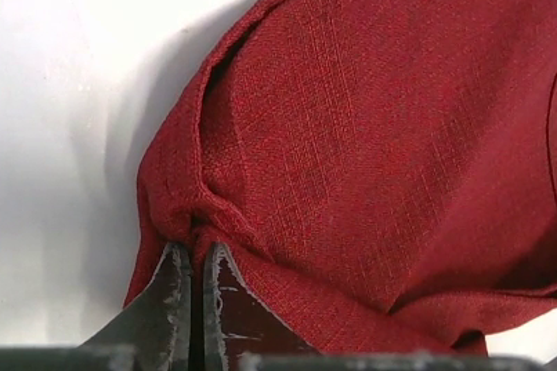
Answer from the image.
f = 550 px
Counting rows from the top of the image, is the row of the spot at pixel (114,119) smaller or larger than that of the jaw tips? Smaller
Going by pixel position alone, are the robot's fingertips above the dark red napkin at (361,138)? No
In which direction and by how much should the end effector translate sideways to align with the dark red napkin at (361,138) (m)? 0.053 m to the right
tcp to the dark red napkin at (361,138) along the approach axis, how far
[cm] Approximately 4.0 cm
